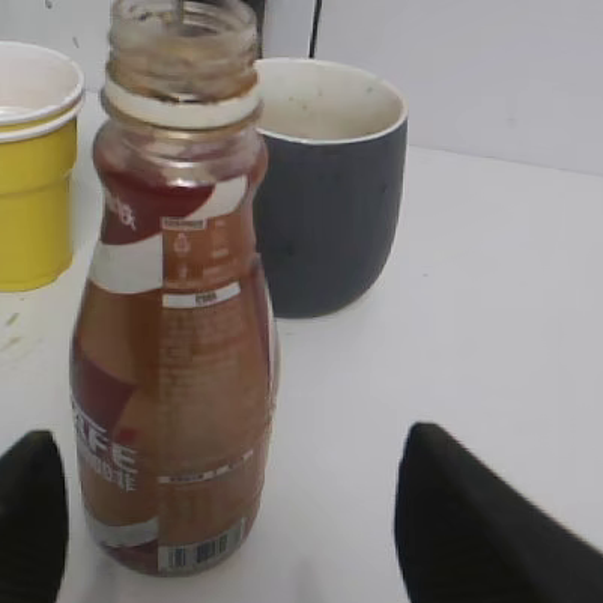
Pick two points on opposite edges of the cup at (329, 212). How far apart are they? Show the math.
Real size: about 10.6 cm
Opposite edges: (327, 313), (333, 63)
Apparent size = sqrt((333 - 327)^2 + (313 - 63)^2) = 250 px
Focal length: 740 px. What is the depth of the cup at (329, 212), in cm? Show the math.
Distance = focal length * real size / apparent size = 740 * 10.6 / 250 = 31.4 cm
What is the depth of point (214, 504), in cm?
20.0
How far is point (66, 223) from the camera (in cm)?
31.6
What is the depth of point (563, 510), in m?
0.251
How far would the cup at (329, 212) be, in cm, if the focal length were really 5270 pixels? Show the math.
Distance = focal length * real size / apparent size = 5270 * 10.6 / 250 = 223.4 cm
